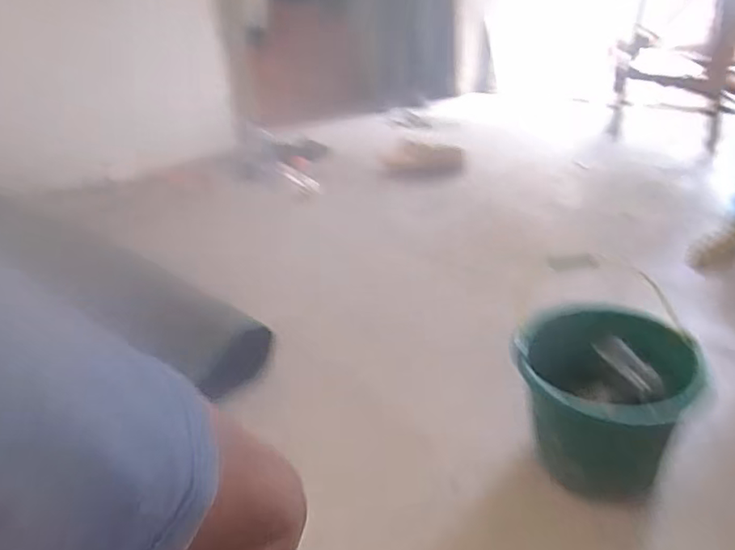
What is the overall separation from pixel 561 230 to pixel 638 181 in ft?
1.415

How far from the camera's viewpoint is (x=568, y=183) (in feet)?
7.642

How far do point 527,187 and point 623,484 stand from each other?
1627 millimetres

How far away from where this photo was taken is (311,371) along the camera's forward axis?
1.385 meters

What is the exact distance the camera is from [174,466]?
213mm

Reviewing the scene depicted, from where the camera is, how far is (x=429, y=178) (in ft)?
8.523

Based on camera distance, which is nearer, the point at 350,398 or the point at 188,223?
the point at 350,398

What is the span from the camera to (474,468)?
3.366 feet

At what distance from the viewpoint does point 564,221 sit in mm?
2143

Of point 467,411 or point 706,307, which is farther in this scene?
point 706,307

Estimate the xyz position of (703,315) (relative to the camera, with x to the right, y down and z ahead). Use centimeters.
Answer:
(91.7, 11.0, 151.5)

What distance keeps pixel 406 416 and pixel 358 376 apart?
20.3 centimetres

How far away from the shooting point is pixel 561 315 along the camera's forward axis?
3.523 ft

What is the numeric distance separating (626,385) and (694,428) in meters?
0.191

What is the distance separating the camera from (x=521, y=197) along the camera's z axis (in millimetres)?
2322

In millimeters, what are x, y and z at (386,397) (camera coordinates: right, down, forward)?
(41, 263, 1232)

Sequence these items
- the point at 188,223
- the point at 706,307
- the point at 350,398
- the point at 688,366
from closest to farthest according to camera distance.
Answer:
the point at 688,366
the point at 350,398
the point at 706,307
the point at 188,223

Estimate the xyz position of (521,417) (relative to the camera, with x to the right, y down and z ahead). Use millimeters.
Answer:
(285, 263, 1051)

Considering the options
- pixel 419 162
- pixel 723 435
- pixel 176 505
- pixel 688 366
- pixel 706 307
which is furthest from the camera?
pixel 419 162

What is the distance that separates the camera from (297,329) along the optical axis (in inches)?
60.45

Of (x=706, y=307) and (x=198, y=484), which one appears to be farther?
(x=706, y=307)

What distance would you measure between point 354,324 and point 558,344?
63.0 cm

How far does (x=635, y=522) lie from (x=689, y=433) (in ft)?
0.932
